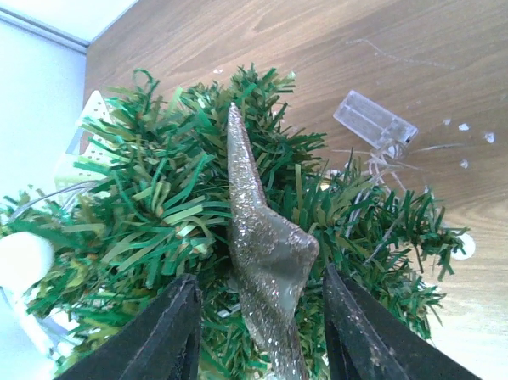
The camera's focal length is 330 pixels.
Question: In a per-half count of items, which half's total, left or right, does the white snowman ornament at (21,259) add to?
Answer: Left.

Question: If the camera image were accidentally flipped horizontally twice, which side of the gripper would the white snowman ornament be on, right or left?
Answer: Left.

